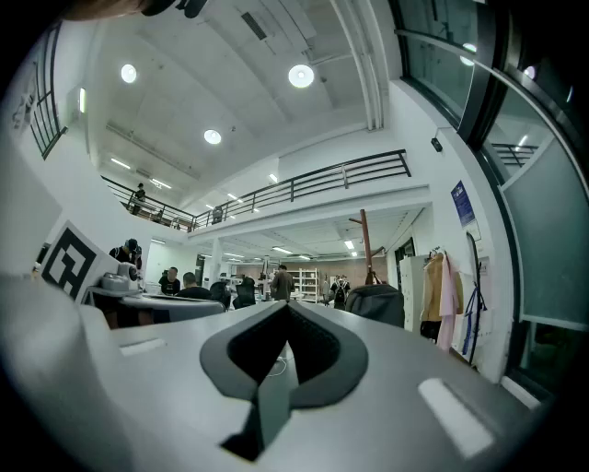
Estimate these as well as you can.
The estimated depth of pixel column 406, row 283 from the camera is 8 ft.
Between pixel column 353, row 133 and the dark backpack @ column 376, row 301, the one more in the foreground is the dark backpack @ column 376, row 301.
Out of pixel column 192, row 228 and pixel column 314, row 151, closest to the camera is pixel column 314, row 151.
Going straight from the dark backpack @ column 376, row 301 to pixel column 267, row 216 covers 9 ft.
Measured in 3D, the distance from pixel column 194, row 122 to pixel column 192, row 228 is 14 ft.
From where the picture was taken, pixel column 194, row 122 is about 11 ft away.
